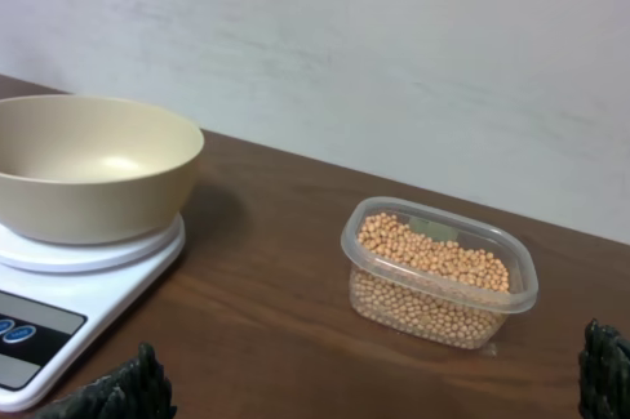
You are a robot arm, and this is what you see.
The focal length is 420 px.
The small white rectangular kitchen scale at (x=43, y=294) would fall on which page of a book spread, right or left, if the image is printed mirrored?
right

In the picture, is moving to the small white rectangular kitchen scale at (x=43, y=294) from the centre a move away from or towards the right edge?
away from

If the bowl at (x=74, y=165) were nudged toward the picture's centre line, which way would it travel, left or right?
right

